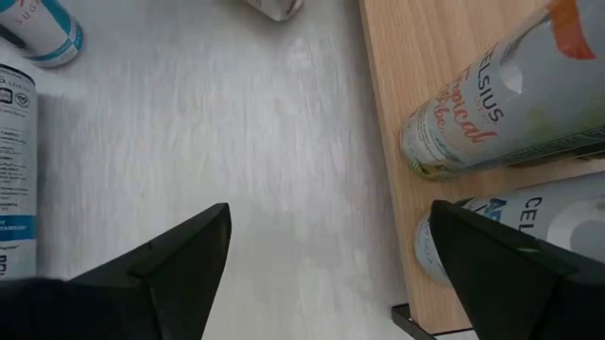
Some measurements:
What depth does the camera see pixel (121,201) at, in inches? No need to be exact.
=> Maybe 10 in.
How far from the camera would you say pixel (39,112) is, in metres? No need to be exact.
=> Estimated at 0.25 m.
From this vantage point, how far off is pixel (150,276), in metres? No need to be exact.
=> That's 0.06 m.
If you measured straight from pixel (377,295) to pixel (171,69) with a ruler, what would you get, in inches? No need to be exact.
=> It comes to 10 in.
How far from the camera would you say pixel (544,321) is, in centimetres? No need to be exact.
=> Its depth is about 6 cm.
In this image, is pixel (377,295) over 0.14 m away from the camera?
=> yes
